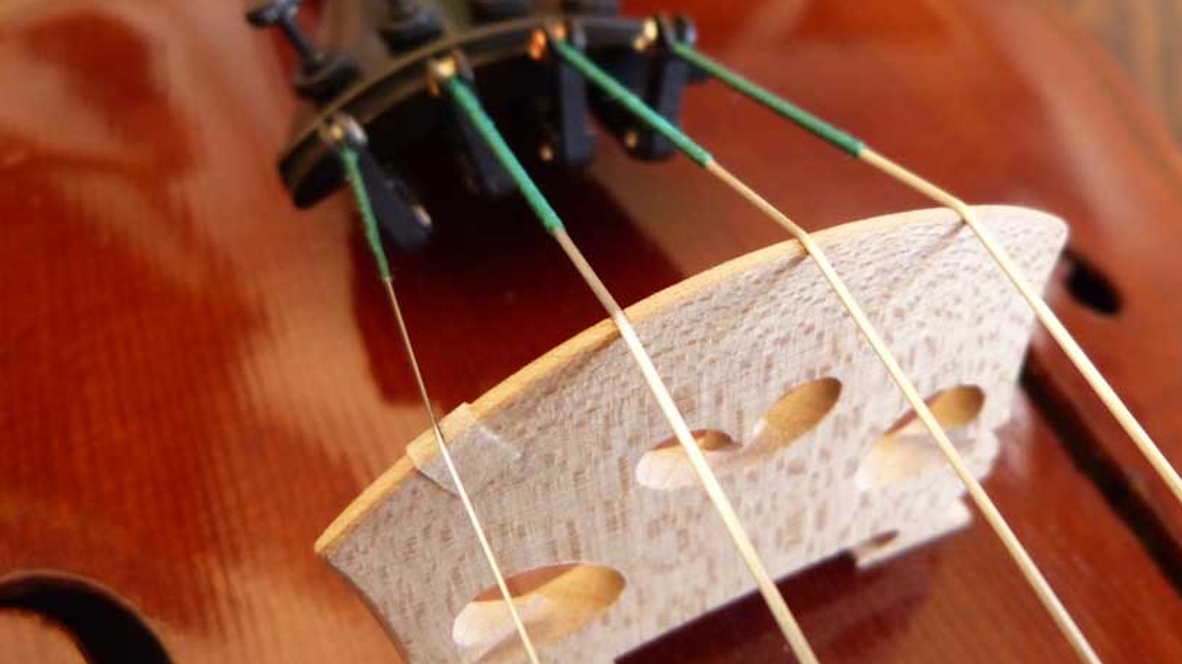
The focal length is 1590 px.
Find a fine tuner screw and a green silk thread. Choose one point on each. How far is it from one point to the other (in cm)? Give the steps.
Fine tuner screw: pixel (400, 6), depth ~ 10.8 cm
Green silk thread: pixel (768, 99), depth ~ 9.3 cm
Gap in the image plane ~ 2.6 cm
Depth gap = 10.8 - 9.3 = 1.5 cm
Distance = sqrt(gap in the image plane**2 + depth gap**2) = sqrt(2.6**2 + 1.5**2) = 3.0 cm
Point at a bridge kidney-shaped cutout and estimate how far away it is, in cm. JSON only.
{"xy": [727, 449], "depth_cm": 8.5}
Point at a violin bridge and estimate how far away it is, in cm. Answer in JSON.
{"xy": [637, 486], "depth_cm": 8.1}
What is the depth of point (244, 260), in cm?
11.0
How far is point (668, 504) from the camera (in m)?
0.084
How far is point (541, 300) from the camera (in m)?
0.104
